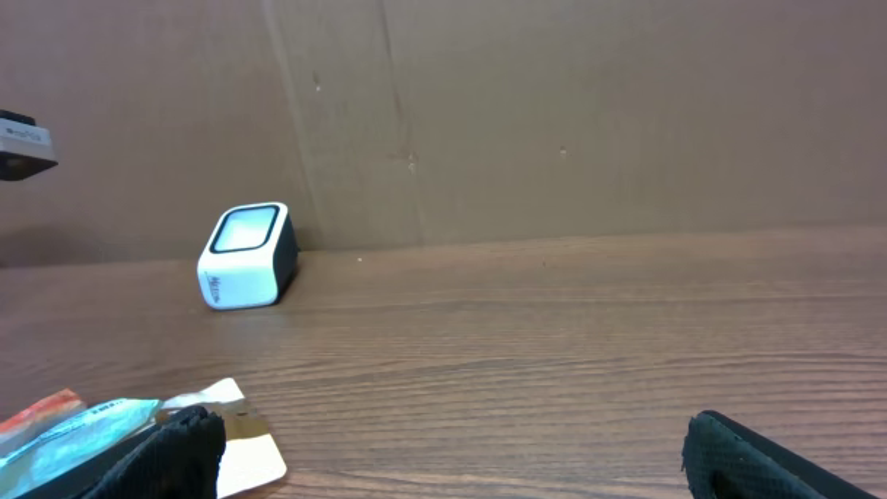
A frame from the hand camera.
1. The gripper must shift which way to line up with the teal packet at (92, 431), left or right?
Left.
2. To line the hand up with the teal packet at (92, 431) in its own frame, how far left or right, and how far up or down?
9.9 inches left, 6.5 inches down.
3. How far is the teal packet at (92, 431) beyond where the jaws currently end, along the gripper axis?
6.5 inches.
